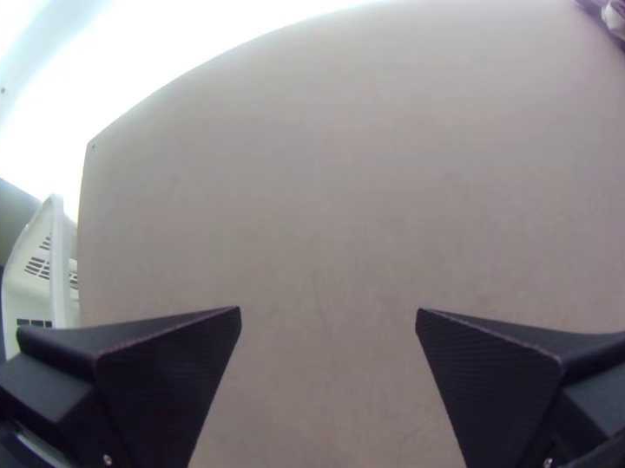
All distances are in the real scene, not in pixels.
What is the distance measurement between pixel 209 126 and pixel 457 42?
0.313 metres

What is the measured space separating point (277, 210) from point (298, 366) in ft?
0.427

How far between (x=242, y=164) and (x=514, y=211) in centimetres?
25.1

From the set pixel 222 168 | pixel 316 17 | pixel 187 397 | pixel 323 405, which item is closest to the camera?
pixel 187 397

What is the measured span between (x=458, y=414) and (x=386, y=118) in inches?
10.01

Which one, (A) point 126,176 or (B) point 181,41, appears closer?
(A) point 126,176

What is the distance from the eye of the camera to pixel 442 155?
0.781 feet

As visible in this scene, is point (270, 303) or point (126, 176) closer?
point (270, 303)

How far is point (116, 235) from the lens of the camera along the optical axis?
0.298m

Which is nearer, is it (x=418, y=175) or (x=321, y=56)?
(x=418, y=175)

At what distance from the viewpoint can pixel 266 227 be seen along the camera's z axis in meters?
0.253

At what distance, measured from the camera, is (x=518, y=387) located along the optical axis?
0.048m

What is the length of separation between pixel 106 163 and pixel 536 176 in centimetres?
51.8

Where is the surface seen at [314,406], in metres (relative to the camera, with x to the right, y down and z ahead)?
(0.000, 0.130, 0.199)

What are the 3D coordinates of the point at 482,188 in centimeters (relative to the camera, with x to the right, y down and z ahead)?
(14.2, -3.9, 22.1)

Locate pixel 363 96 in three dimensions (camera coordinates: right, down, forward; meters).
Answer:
(0.050, -0.139, 0.277)

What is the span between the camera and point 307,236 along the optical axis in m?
0.242

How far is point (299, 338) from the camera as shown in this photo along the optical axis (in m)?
0.218

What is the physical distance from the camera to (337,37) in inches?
12.55

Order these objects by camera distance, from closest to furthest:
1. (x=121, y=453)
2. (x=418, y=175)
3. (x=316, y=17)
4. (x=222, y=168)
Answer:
(x=121, y=453)
(x=418, y=175)
(x=222, y=168)
(x=316, y=17)

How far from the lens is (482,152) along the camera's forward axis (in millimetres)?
231

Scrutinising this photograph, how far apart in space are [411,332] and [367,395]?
2.25 inches

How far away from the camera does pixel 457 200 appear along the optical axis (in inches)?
8.77
